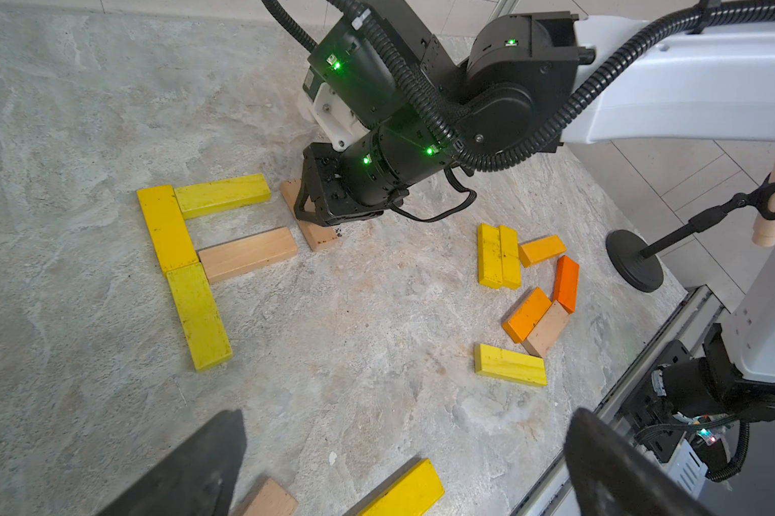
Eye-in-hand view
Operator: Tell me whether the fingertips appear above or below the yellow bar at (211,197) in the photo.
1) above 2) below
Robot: 2
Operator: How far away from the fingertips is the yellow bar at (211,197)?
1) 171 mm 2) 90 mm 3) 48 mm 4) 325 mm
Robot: 4
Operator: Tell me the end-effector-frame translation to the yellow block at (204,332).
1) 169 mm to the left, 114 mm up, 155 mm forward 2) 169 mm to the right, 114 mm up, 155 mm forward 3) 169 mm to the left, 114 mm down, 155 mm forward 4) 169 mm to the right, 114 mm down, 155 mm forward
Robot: 3
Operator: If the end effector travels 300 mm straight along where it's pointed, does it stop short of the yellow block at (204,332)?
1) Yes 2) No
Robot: 2
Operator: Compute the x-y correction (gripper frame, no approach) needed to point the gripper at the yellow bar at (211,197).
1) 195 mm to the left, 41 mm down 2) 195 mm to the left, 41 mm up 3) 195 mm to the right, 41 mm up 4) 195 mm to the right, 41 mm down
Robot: 1
